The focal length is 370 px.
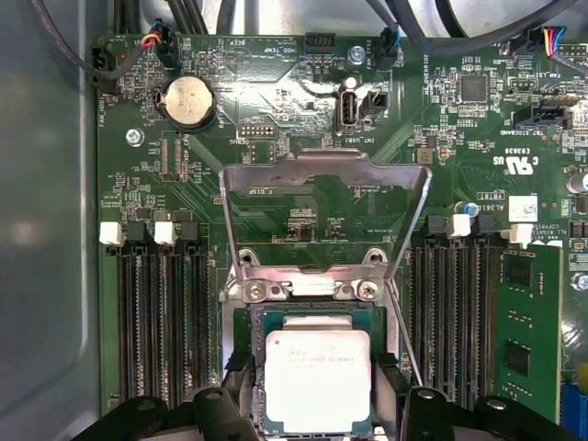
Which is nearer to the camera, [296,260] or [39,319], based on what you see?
[39,319]

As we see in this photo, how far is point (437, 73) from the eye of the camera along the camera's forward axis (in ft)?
0.518

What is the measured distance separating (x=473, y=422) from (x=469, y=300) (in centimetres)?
6.4

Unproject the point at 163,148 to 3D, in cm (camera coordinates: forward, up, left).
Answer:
(15.4, 3.2, 5.4)

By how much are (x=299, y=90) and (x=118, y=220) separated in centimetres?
9.5

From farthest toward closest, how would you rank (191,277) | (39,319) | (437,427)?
1. (191,277)
2. (39,319)
3. (437,427)

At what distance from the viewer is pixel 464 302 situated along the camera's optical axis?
15.5 centimetres

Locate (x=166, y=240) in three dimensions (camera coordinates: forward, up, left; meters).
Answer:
(0.137, -0.006, 0.047)

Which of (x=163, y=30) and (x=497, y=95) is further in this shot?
(x=497, y=95)

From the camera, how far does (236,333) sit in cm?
15.5

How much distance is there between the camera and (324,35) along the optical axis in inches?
5.96

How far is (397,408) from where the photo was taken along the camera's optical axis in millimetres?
111

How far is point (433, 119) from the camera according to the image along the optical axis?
15.8cm

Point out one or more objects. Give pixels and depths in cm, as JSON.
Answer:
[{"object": "cpu", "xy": [317, 372], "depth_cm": 14.7}]

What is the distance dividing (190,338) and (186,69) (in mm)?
114

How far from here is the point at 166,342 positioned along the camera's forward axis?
15.4 centimetres

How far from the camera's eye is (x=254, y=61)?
0.155 m
